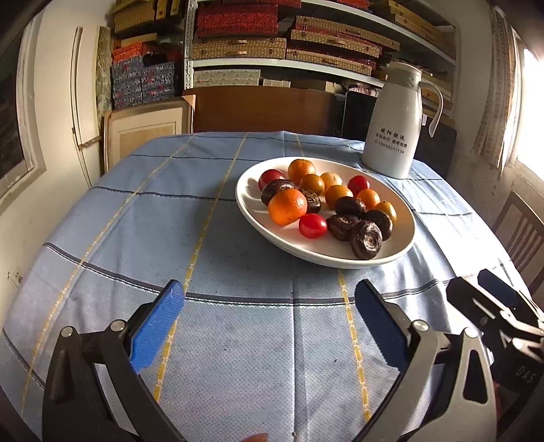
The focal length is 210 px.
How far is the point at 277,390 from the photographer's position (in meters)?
0.119

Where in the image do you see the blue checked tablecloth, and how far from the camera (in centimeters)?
[142, 217], 26.4 centimeters

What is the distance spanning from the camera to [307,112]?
1.090 metres

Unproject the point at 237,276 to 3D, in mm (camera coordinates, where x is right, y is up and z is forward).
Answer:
(-31, -53, 204)

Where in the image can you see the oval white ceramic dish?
[251, 210]

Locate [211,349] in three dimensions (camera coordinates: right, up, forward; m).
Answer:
(-0.046, -0.100, 0.142)

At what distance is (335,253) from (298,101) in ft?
3.669

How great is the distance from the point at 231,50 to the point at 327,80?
0.607m

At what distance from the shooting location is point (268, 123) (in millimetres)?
1118

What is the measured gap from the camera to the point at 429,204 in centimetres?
36.4

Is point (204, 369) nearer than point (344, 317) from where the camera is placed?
Yes

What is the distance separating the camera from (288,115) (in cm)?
109.9

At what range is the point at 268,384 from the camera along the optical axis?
0.122 meters

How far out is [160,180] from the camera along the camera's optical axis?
34.6 cm

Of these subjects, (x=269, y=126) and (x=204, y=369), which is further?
(x=269, y=126)

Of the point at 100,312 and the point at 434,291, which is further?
the point at 434,291

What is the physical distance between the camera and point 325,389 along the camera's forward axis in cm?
11.9

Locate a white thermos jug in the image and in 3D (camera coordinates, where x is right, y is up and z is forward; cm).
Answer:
(394, 128), at (29.2, 22.3, 38.8)

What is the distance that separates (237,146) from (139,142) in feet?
3.025

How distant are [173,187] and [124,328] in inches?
12.19
